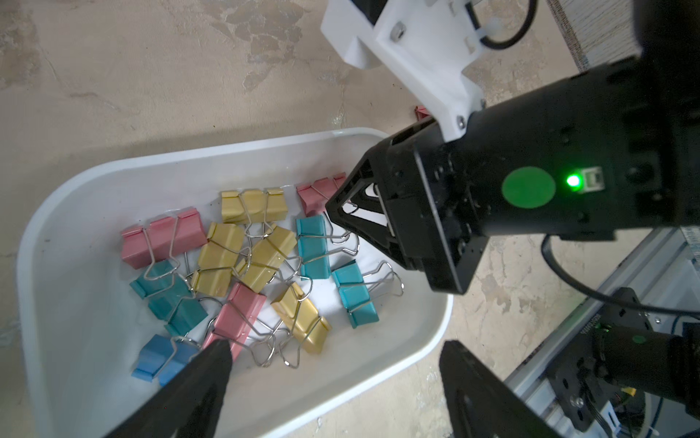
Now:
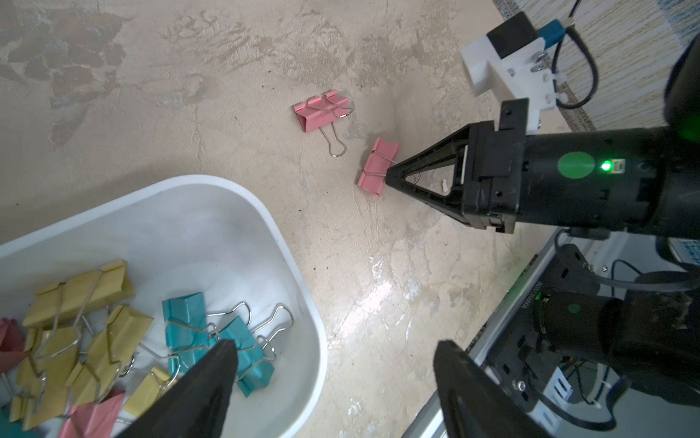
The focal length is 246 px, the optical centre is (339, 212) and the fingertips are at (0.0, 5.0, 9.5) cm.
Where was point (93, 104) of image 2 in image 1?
[275, 66]
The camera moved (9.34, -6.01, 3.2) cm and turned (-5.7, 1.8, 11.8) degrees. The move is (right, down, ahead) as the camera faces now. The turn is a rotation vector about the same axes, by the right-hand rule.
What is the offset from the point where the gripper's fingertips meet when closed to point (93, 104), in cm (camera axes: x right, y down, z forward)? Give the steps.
Same point in image 1: (275, 66)
Lens distortion: small
With the camera's turn undone = (275, 66) rotated by (5.7, -1.8, -11.8) degrees = (229, 48)
Shift in x = 229 - 93 = 136 px
Pixels from centre = 229 - 339 = -110 px
Depth = (focal length * move right - pixels from centre * move ahead) / shift = (246 * 9.34 - (-110) * 3.2) / 136 = (2297.64 - (-352)) / 136 = 2649.64 / 136 = 19.5 cm
Right of the camera: about -19.7 cm
Down from the camera: about -8.1 cm
Offset = (right, down, depth) - fingertips = (-19.7, -8.1, 19.5) - (0.0, 5.0, 9.5) = (-19.7, -13.1, 10.0) cm
Would closing now pinch that exact spot? no
